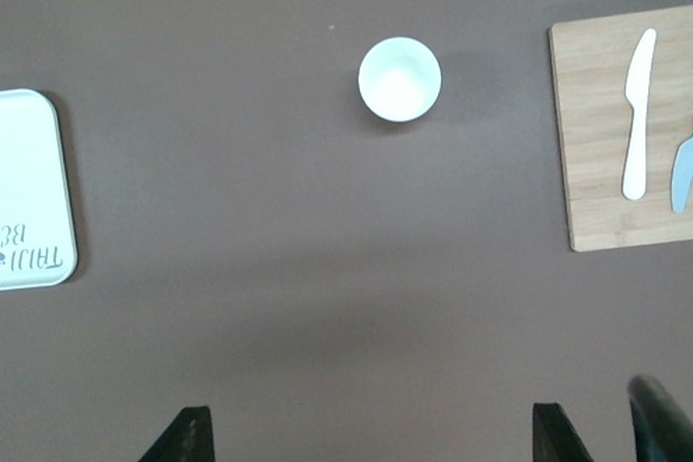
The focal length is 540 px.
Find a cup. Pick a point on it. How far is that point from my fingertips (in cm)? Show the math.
Where the fingertips would meet: at (372, 412), depth ≈ 16.4 cm
Cup: at (399, 73), depth ≈ 52.8 cm
Forward = object depth - fingertip depth = 52.8 - 16.4 = 36.4 cm
Right of the fingertips ≈ 0.3 cm
Down from the fingertips ≈ -19.8 cm
Straight-line distance = √(forward² + right² + down²) = √(36.4² + 0.3² + (-19.8)²) = 41.4 cm
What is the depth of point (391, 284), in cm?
59.7
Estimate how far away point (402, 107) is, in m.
0.533
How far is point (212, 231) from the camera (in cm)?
60.3
